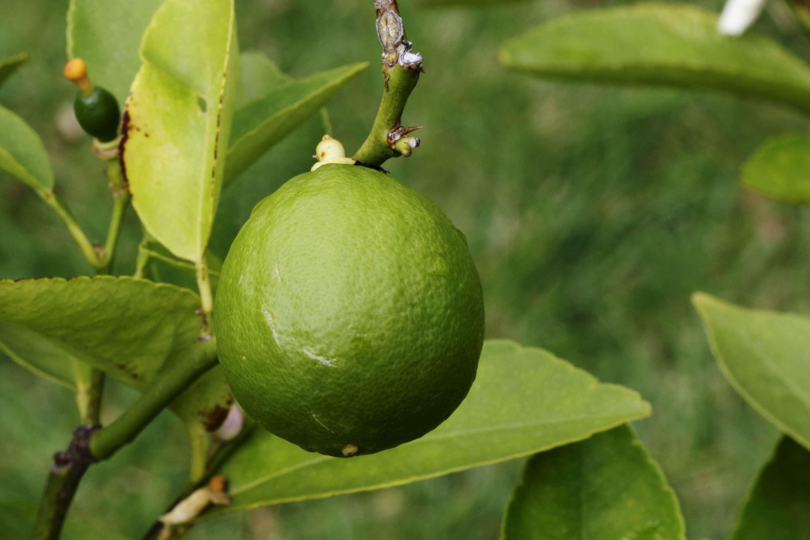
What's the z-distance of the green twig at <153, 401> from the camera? About 9.7 inches.
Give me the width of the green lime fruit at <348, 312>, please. About 2.1 inches.
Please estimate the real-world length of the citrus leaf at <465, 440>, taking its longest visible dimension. About 4.1 inches.
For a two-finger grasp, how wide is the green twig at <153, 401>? About 0.2 inches.
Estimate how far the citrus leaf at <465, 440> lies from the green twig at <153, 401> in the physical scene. About 2.9 inches.
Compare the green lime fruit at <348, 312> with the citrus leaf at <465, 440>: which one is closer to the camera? The green lime fruit.
